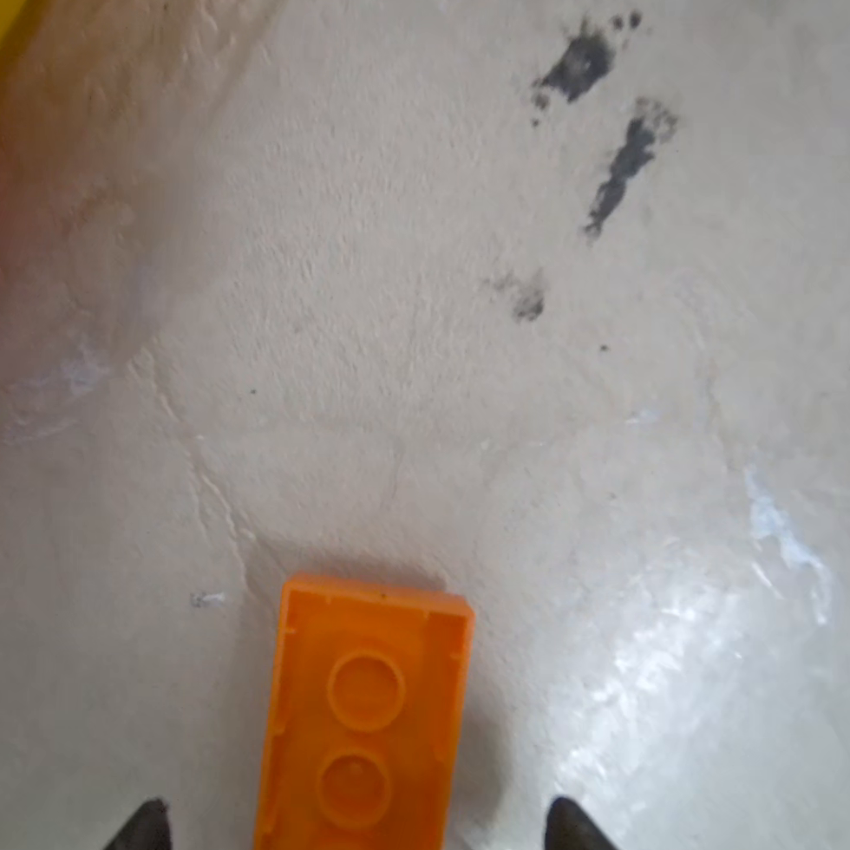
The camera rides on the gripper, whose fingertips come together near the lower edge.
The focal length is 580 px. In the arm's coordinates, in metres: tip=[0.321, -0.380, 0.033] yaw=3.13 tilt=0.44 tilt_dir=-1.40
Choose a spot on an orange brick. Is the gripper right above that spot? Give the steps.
Orange brick: at (358, 781)
Spot straight below the gripper: (352, 811)
Offset right in the picture ≈ 0.001 m
Offset up in the picture ≈ 0.005 m
Picture right, in the arm's axes = (cos(yaw), sin(yaw)) = (cos(3.13), sin(3.13)) = (-1.000, 0.012)
Picture up, in the arm's axes = (-sin(yaw), cos(yaw)) = (-0.012, -1.000)
Move = offset right · picture right + offset up · picture up = 0.001 · (-1.000, 0.012) + 0.005 · (-0.012, -1.000) = (-0.001, -0.005) m
Target = tip + move = (0.321, -0.380) + (-0.001, -0.005) = (0.320, -0.385) m
Length of the move = √((-0.001)² + (-0.005)²) = 0.005 m
Lined up (within 0.02 m)? 0.005 < 0.02, so yes
